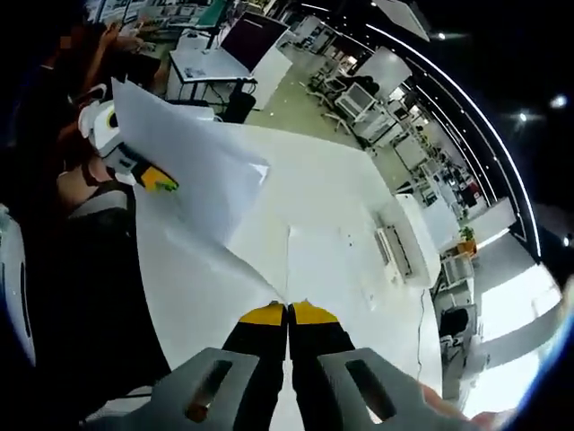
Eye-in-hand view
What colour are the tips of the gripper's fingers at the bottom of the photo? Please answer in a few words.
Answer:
Yellow at the tips.
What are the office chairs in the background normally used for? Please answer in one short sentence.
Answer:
They are normally used for sitting at a desk.
Tell me the distance from the viewpoint to the white table at [332, 189]. Give it in inches.
Answer:
27.4
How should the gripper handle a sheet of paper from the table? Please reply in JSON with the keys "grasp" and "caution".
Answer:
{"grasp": "Pinch the sheet lightly near an edge or corner.", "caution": "Lift slowly to avoid creasing or tearing it."}
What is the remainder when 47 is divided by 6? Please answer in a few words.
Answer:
The remainder is five.
